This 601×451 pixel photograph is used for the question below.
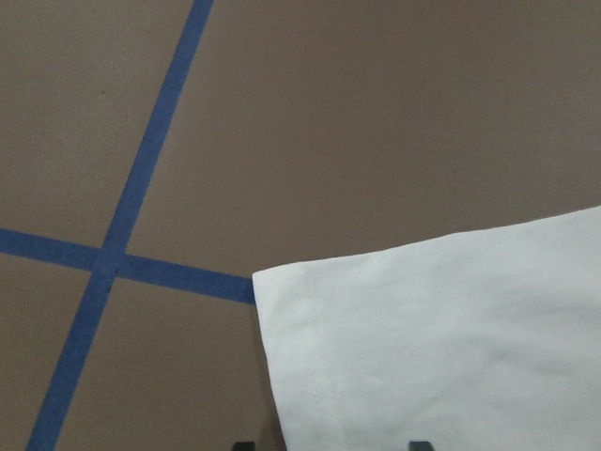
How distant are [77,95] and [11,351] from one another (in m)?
0.115

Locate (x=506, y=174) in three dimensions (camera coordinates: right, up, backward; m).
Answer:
(0.089, 0.023, -0.189)

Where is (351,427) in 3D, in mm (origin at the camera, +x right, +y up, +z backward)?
(18, -70, -153)

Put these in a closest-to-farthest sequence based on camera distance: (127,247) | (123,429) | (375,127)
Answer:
(123,429) → (127,247) → (375,127)

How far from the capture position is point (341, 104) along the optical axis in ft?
0.662

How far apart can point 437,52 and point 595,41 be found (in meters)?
0.080

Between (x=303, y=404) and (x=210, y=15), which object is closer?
(x=303, y=404)

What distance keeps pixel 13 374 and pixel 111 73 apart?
137 mm

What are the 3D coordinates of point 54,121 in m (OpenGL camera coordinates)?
(-0.112, 0.048, -0.198)

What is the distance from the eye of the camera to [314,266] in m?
0.174

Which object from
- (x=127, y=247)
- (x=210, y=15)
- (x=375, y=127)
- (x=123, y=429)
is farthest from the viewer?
(x=210, y=15)

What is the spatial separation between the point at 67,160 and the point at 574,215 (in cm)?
21.8

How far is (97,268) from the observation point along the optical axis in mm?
174

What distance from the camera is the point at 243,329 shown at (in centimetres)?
16.6

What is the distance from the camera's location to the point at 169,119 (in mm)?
199

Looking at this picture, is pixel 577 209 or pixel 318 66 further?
pixel 318 66

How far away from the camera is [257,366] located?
16.2cm

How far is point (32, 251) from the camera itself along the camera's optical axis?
6.96 inches

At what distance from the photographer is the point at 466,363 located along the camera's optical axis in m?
0.161

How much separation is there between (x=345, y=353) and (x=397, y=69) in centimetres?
13.4

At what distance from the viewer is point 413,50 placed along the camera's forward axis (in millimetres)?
213

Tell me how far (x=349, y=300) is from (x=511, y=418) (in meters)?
0.070

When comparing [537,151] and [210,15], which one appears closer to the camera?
[537,151]
